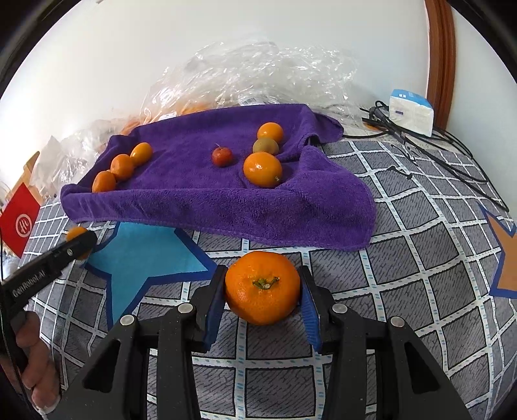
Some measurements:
Planning a pinch grasp on the orange located at column 262, row 282: how wide is it? The true width of the orange located at column 262, row 282 is 38 mm.
Before I do anything, I need to know how wide the small red fruit is. The small red fruit is roughly 24 mm across.
For this image, determine the depth of the small red fruit. The distance from the camera to the small red fruit is 206 mm.
